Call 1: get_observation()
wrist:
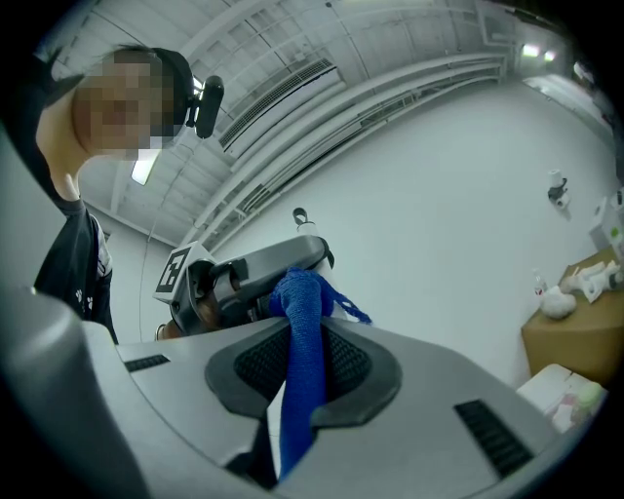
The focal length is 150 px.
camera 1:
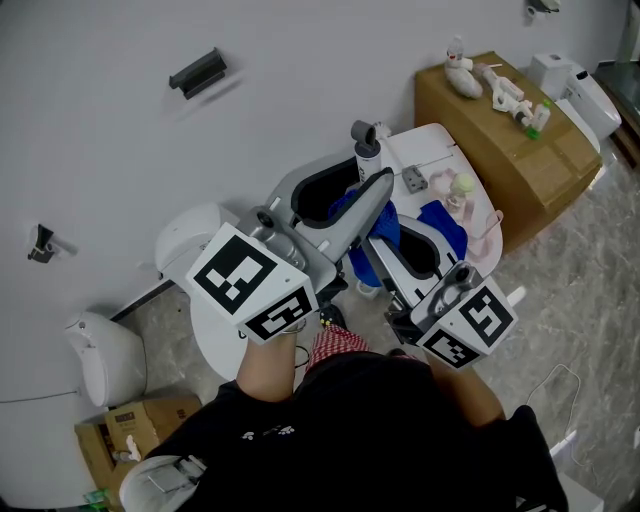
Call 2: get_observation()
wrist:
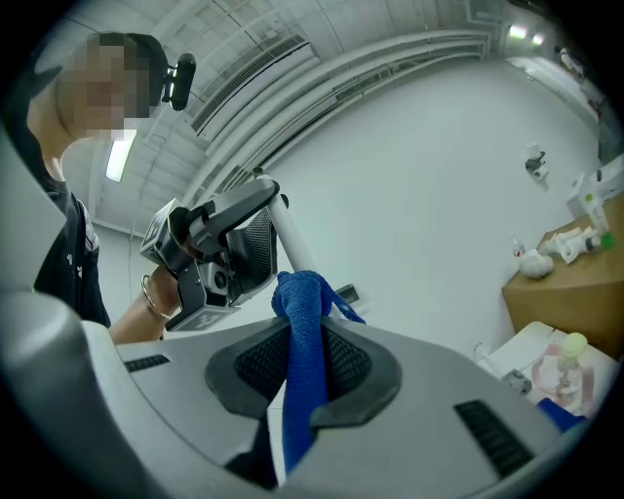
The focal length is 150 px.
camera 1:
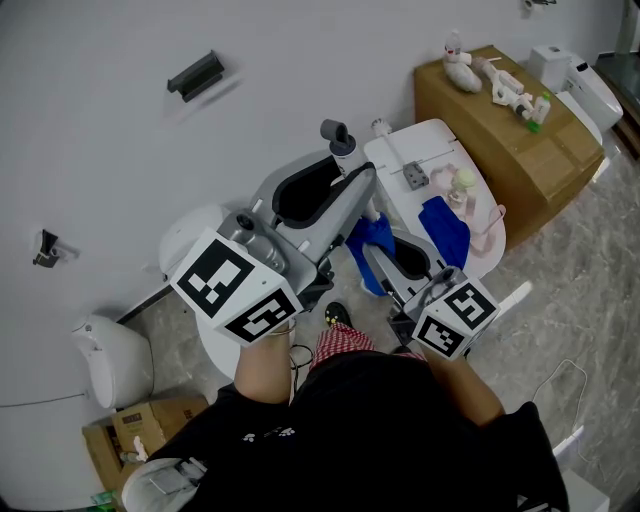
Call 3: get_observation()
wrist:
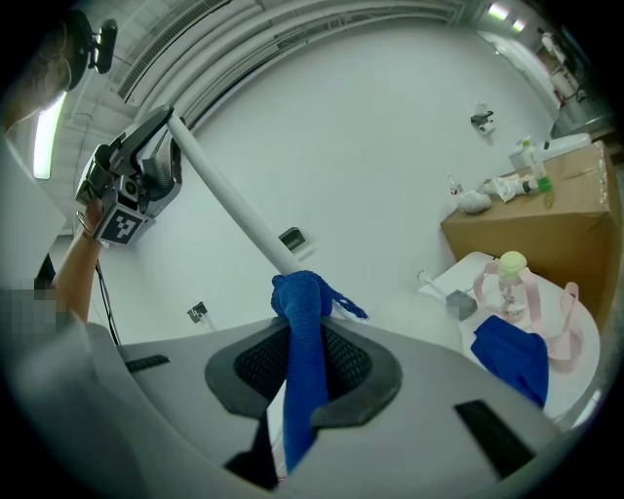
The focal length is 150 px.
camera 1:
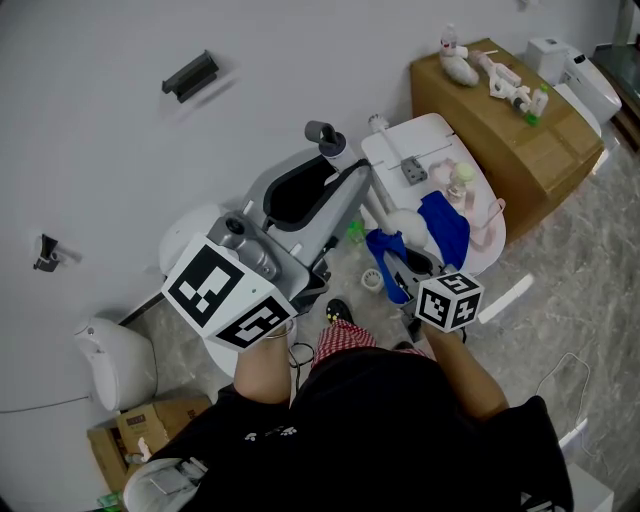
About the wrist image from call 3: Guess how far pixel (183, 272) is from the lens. The depth is 1.21 m.
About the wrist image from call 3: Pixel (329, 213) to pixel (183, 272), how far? Best guess: 1.49 m.
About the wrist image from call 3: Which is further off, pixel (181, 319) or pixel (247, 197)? Looks like pixel (181, 319).
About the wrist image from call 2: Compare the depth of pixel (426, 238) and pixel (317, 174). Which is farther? Pixel (317, 174).
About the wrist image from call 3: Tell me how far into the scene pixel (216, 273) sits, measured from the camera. It's roughly 1.09 m from the lens.
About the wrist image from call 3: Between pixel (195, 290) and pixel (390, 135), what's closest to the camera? Pixel (390, 135), I think.
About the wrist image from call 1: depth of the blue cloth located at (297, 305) Looks like 0.10 m.
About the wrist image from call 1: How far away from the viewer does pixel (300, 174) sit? It's 1.58 m away.
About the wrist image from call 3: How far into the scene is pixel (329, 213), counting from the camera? It's about 0.87 m away.
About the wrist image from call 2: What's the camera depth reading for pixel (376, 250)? Roughly 0.83 m.
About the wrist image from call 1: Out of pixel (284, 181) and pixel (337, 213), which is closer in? Pixel (337, 213), it seems.
